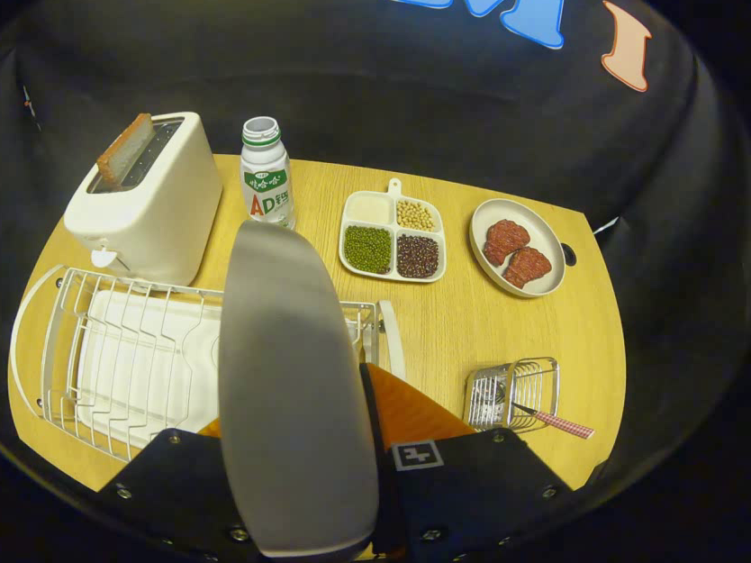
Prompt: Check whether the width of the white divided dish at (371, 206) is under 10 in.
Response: Yes.

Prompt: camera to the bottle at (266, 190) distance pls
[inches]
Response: 12.1 in.

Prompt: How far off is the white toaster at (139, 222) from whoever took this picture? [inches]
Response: 8.8 in.

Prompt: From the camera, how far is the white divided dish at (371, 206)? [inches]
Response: 17.9 in.

